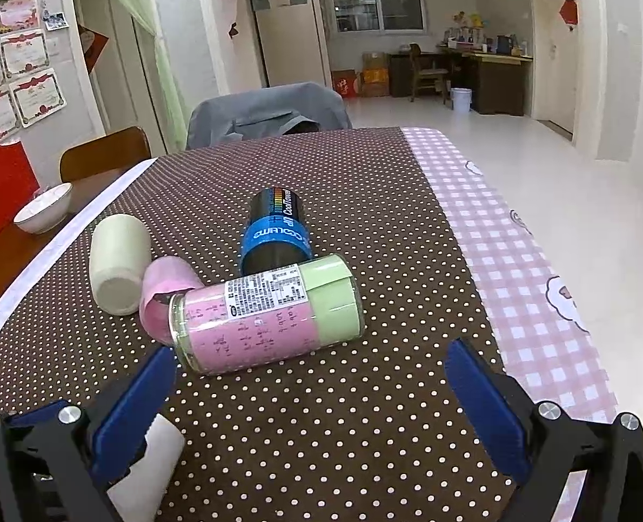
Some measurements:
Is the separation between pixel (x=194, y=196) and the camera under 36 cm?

no

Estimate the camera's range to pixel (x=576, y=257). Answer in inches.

51.1 in from the camera.

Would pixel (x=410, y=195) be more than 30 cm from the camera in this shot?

yes

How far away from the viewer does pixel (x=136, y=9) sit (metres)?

1.408 m or so.

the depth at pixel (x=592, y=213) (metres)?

About 1.548 m from the camera.

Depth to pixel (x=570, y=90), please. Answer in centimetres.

About 245.5 cm.

